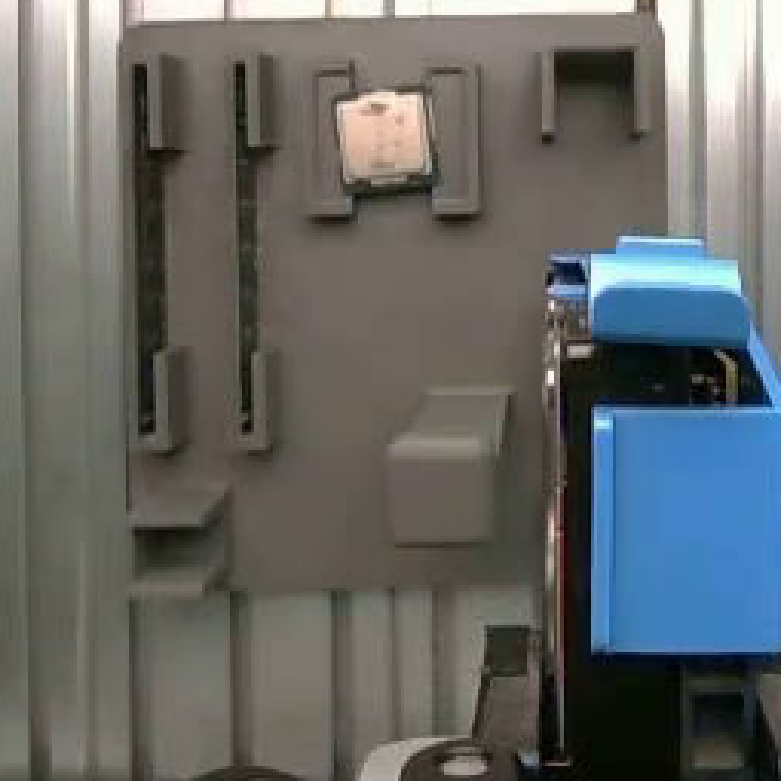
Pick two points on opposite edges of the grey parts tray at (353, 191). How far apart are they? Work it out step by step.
Real size ≈ 21.6 cm
Edge pixels: (391, 22), (402, 585)
Size in the image = sqrt((402 - 391)^2 + (585 - 22)^2) = 563 px
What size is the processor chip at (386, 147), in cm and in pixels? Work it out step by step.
Real size ≈ 3.6 cm
Edge pixels: (381, 90), (390, 187)
Size in the image = sqrt((390 - 381)^2 + (187 - 90)^2) = 97 px
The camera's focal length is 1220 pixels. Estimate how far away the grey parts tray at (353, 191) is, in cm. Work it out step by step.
Depth = focal length * real size / size in the image = 1220 * 21.6 / 563 = 46.8 cm
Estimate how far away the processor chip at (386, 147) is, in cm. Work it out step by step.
Depth = focal length * real size / size in the image = 1220 * 3.6 / 97 = 45.3 cm
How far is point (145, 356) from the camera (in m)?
0.441
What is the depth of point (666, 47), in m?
0.470
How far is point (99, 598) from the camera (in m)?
0.471
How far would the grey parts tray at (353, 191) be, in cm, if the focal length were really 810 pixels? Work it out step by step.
Depth = focal length * real size / size in the image = 810 * 21.6 / 563 = 31.1 cm
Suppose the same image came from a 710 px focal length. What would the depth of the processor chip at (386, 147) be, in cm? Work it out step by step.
Depth = focal length * real size / size in the image = 710 * 3.6 / 97 = 26.4 cm
